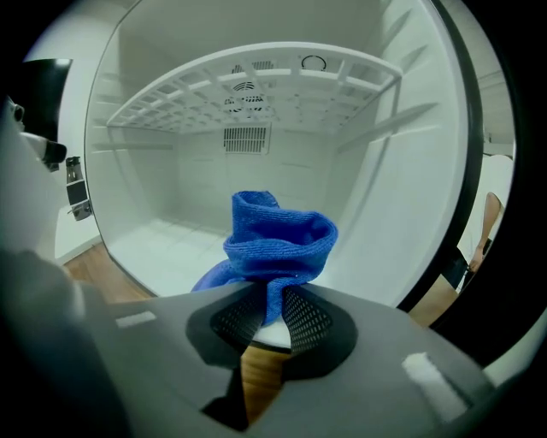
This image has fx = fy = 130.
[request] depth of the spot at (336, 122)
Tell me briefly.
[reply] Estimated at 152 mm.
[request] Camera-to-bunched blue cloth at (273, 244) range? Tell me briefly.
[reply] Approximately 88 mm.
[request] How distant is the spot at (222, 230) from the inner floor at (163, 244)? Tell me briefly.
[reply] 114 mm
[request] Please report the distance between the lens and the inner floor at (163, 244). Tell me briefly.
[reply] About 179 mm from the camera.
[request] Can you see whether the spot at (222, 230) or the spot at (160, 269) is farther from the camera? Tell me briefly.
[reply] The spot at (222, 230) is the more distant one.
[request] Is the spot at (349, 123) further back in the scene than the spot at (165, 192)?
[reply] No
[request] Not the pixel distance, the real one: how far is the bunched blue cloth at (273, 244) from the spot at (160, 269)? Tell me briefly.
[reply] That's roughly 177 mm.
